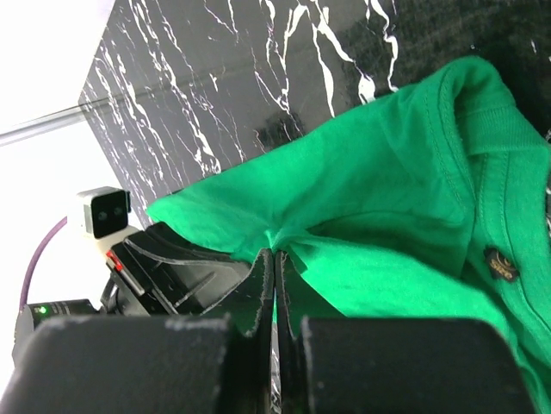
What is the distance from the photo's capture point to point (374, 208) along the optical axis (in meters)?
0.207

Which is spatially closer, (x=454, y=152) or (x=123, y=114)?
(x=454, y=152)

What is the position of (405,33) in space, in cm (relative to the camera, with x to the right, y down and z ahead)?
(6.0, -8.4, 15.8)

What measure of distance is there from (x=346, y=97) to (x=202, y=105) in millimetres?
179

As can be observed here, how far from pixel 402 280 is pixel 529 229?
0.075m

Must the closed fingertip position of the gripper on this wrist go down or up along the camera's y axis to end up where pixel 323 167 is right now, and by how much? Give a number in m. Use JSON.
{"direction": "up", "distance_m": 0.049}

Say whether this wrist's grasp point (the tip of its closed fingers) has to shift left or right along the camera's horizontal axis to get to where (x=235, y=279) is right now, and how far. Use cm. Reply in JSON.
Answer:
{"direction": "left", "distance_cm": 3.5}

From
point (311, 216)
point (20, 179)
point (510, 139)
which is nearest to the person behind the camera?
point (510, 139)

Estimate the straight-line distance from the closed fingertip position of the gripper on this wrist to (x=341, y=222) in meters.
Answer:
0.097

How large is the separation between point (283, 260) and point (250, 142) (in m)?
0.192

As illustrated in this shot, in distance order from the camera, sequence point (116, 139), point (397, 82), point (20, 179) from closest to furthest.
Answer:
point (397, 82) → point (116, 139) → point (20, 179)

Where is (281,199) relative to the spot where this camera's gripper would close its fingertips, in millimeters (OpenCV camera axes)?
(4, -29, 142)

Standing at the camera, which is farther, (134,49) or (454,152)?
(134,49)

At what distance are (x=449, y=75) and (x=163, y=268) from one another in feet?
0.864

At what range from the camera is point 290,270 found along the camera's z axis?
4.47 inches

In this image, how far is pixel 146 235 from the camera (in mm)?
311

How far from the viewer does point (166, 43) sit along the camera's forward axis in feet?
1.080

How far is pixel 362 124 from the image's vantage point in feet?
0.618

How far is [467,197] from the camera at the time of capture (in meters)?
0.157

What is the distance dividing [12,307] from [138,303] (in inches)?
24.98

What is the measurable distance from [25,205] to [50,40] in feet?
1.511

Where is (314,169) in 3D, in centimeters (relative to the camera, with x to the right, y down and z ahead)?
(2.5, -2.9, 23.8)

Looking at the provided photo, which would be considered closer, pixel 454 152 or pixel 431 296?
pixel 454 152

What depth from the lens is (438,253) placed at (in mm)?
186

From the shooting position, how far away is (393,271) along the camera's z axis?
0.206 meters

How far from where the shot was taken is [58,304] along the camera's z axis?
0.310m

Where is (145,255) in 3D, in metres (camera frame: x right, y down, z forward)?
(-0.116, 0.039, 0.294)
